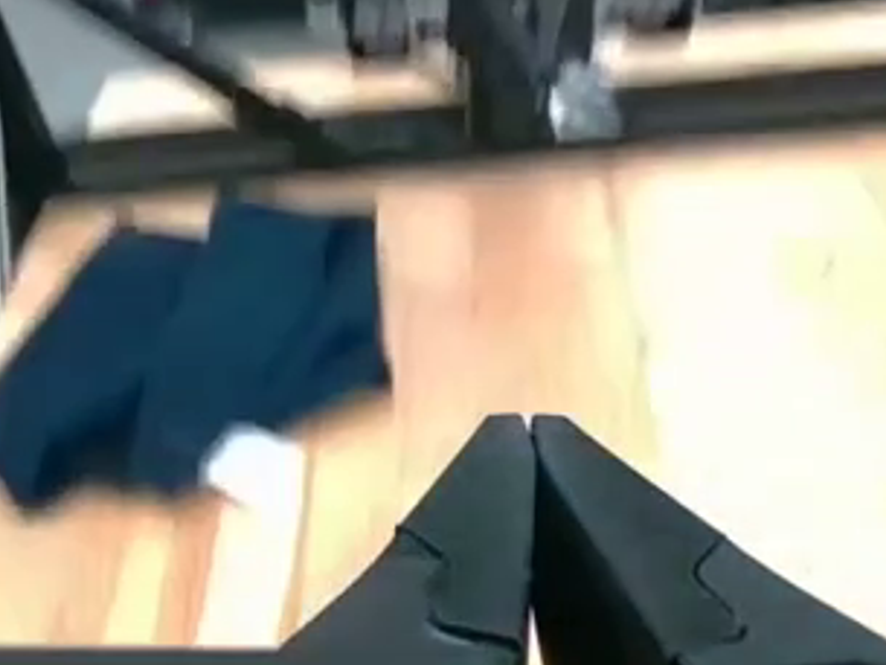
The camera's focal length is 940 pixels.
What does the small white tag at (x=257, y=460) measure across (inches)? Something like 2.1 in.
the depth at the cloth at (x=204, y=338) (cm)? Estimated at 53.3 cm.
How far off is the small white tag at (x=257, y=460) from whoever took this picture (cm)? I'd say 50.5 cm.
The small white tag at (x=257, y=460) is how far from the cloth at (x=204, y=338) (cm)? Approximately 7.8 cm.
